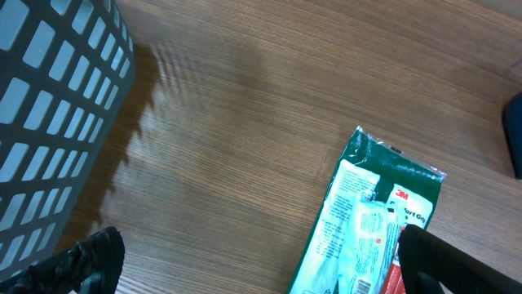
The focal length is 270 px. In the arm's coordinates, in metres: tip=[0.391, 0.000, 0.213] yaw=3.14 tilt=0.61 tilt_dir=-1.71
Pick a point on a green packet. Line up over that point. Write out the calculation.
Green packet: pixel (378, 174)
Where the gripper would land: (243, 203)
Gap right in the picture ≈ 0.165 m
Gap up in the picture ≈ 0.035 m
Picture right, in the arm's axes = (cos(yaw), sin(yaw)) = (cos(3.14), sin(3.14)) = (-1.000, 0.002)
Picture up, in the arm's axes = (-sin(yaw), cos(yaw)) = (-0.002, -1.000)
Move = gap right × picture right + gap up × picture up = 0.165 × (-1.000, 0.002) + 0.035 × (-0.002, -1.000) = (-0.165, -0.035) m
Target = tip + move = (0.391, 0.000) + (-0.165, -0.035) = (0.226, -0.035) m
Length of the move = √((-0.165)² + (-0.035)²) = 0.169 m
Lined up before the move (within 0.02 m)? 0.169 ≥ 0.02, so no
